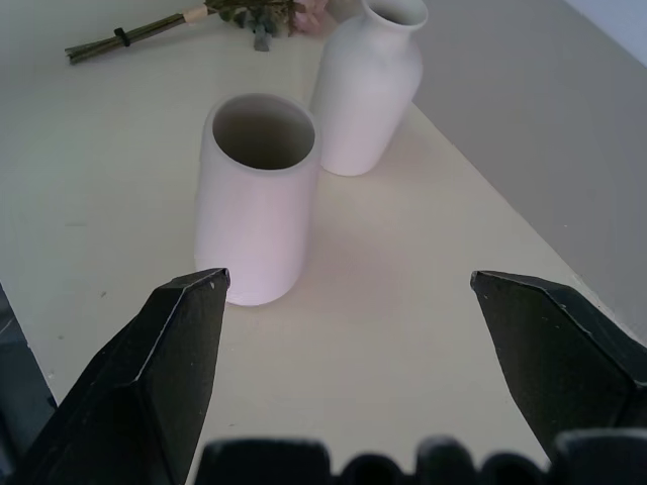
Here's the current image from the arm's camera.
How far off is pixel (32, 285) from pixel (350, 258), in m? 0.236
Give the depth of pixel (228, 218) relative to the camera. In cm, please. 22.5
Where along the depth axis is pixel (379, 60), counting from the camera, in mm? 285
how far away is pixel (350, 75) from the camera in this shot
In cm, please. 29.6
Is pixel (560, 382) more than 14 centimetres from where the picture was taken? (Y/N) N.
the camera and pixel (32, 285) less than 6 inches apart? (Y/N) N.
